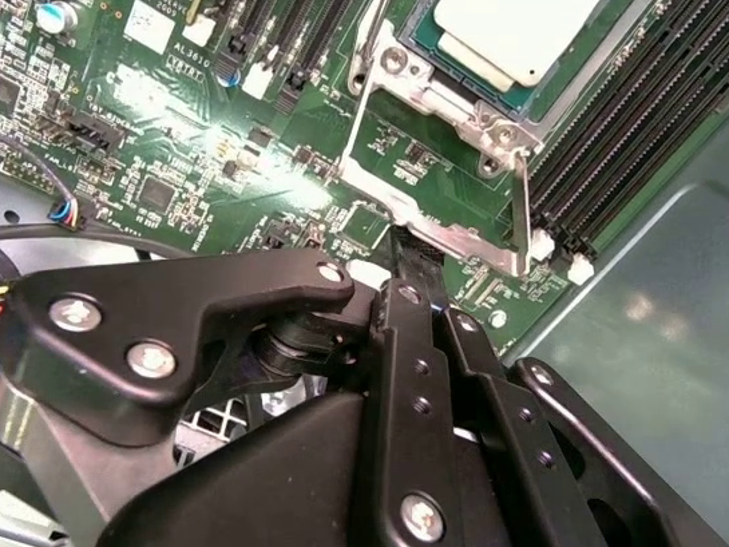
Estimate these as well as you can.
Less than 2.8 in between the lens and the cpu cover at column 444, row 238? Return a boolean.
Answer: False
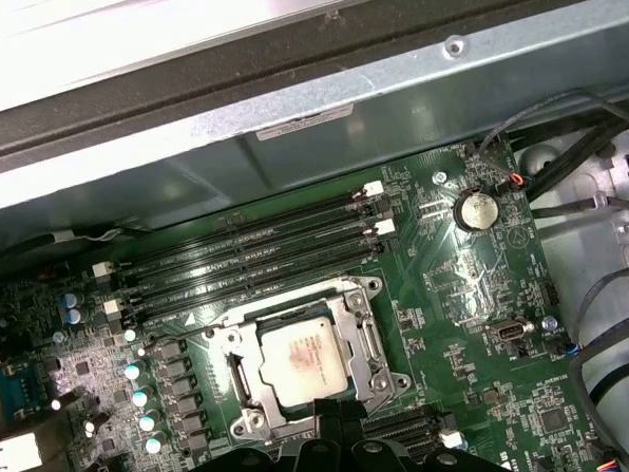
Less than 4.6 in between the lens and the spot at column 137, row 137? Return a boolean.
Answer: True
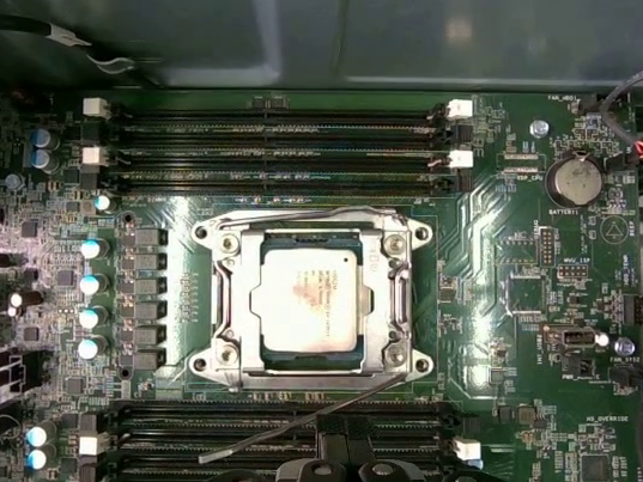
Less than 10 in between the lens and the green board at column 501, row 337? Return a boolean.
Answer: True
